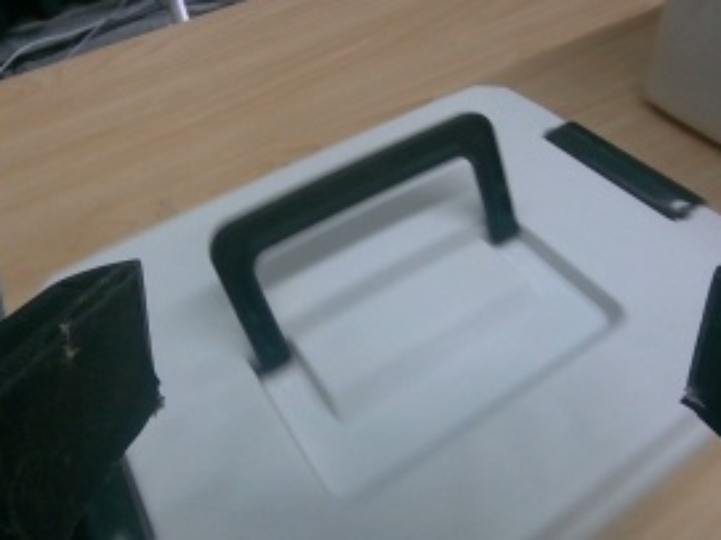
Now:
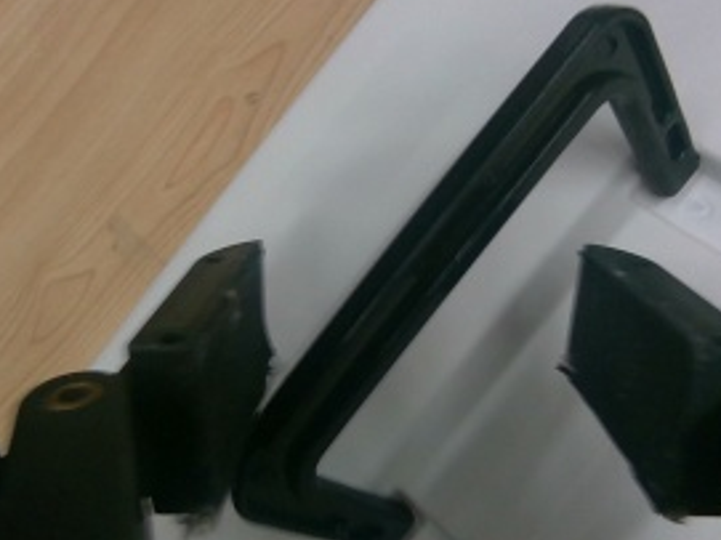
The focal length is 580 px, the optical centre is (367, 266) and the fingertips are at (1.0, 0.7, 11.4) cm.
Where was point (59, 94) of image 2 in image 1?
[165, 131]
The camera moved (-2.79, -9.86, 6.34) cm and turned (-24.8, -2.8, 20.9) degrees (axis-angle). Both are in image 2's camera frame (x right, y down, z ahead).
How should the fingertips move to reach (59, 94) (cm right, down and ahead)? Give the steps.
In image 1: (165, 131)
Lens distortion: small
With the camera's turn undone = (165, 131) rotated by (24.8, 2.8, -20.9) degrees = (70, -71)
Shift in y = -71 - 94 = -165 px
Pixels from centre = -71 - 266 = -337 px
Depth = (focal length * move down - pixels from centre * move ahead) / shift = (580 * (-9.86) - (-337) * 6.34) / (-165) = (-5718.8 - (-2136.58)) / (-165) = -3582.22 / (-165) = 21.7 cm
Right of the camera = (x - centre x) * depth / focal length = (59 - 367) * 21.7 / 580 = -11.5 cm
Down from the camera = (y - centre y) * depth / focal length = (94 - 266) * 21.7 / 580 = -6.4 cm
Offset = (right, down, depth) - fingertips = (-11.5, -6.4, 21.7) - (1.0, 0.7, 11.4) = (-12.5, -7.1, 10.3) cm
Between the fingers? no
